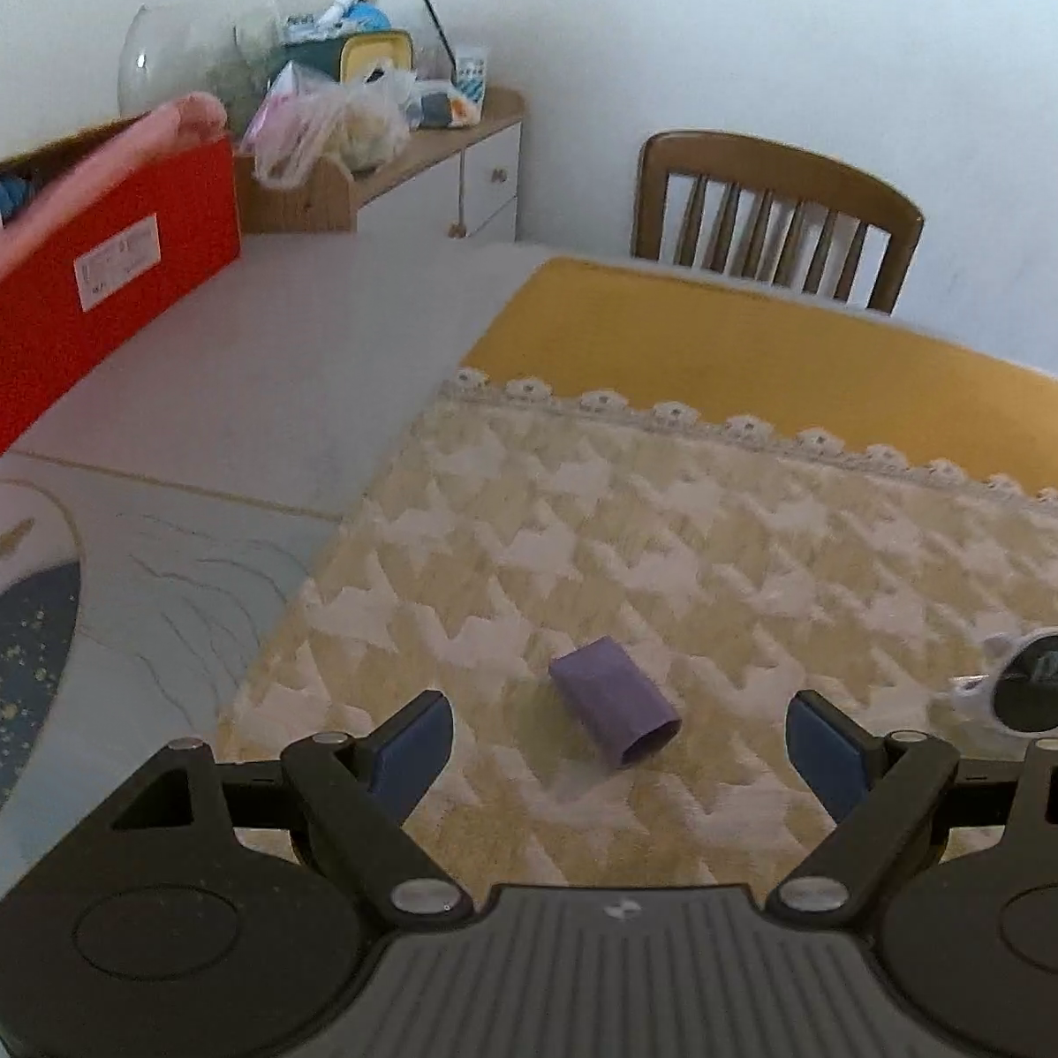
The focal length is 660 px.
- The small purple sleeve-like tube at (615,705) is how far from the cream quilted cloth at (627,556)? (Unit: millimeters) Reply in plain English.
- The estimated distance from the small purple sleeve-like tube at (615,705) to the cream quilted cloth at (627,556) is 71mm.
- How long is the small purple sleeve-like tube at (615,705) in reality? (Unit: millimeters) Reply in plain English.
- The real-world length of the small purple sleeve-like tube at (615,705) comes to approximately 37mm.
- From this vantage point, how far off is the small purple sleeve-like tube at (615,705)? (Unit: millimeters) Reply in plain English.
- The depth of the small purple sleeve-like tube at (615,705) is 175mm.
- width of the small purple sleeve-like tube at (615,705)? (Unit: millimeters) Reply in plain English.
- The real-world width of the small purple sleeve-like tube at (615,705) is close to 22mm.
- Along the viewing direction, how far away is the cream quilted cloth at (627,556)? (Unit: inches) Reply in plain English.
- The distance between the lens and the cream quilted cloth at (627,556) is 9.2in.
